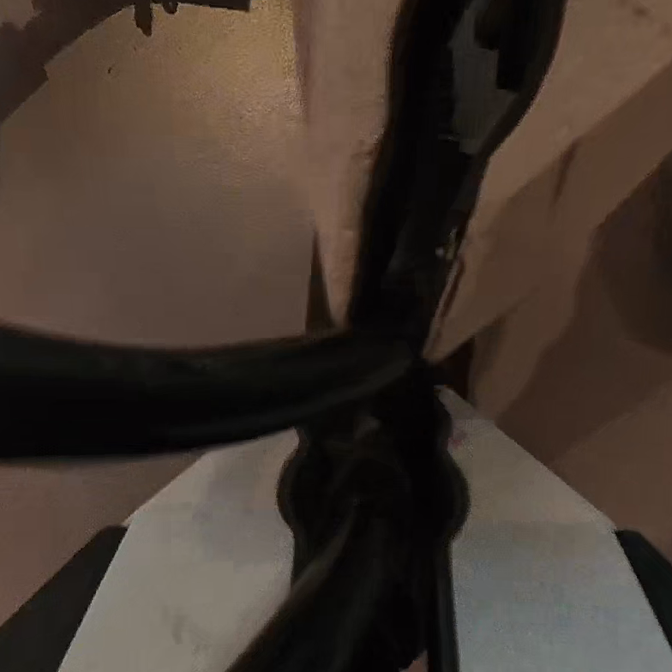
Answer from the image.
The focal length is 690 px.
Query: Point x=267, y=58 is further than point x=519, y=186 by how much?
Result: I'd say 10.6 centimetres.
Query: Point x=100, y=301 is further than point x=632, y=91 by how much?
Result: I'd say 11.5 centimetres.
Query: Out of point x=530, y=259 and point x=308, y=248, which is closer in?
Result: Pretty sure it's point x=530, y=259.
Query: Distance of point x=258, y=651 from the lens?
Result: Around 7.1 centimetres.
